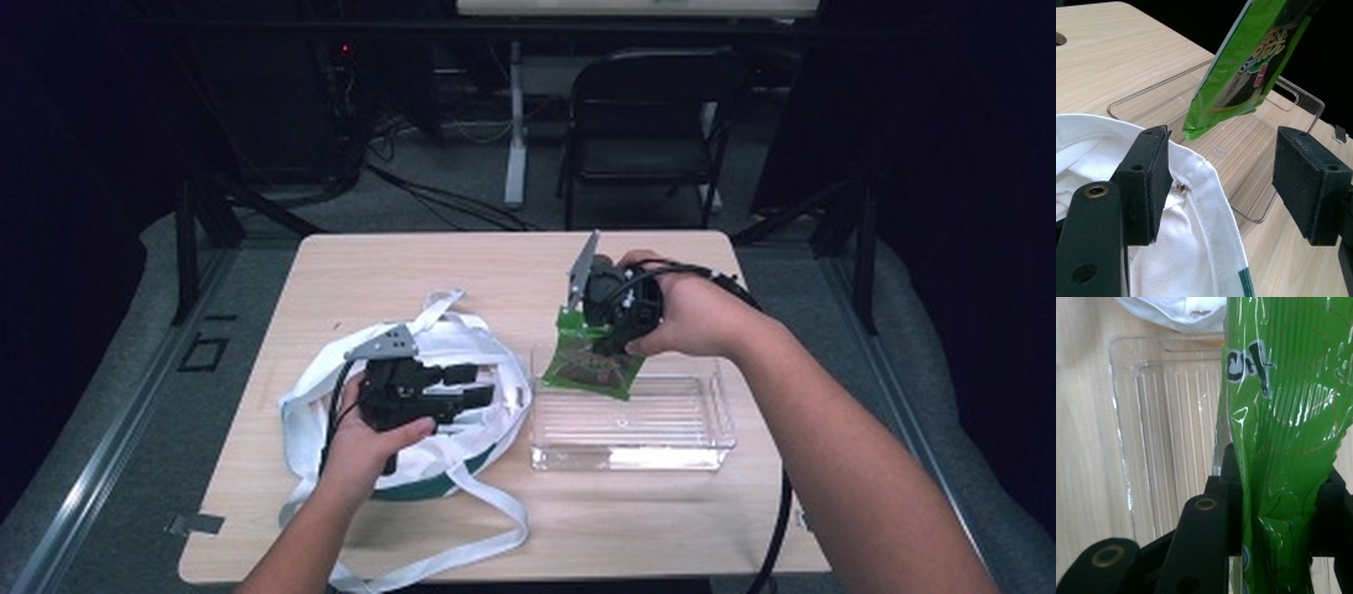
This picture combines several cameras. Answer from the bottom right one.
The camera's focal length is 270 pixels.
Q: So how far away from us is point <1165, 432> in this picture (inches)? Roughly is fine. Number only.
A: 11
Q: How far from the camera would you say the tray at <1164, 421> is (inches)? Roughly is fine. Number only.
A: 11
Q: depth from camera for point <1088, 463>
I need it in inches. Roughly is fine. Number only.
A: 11
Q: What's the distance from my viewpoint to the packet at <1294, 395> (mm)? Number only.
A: 66
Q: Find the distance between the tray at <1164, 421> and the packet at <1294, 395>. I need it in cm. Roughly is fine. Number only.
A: 22
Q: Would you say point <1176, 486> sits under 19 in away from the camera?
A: yes
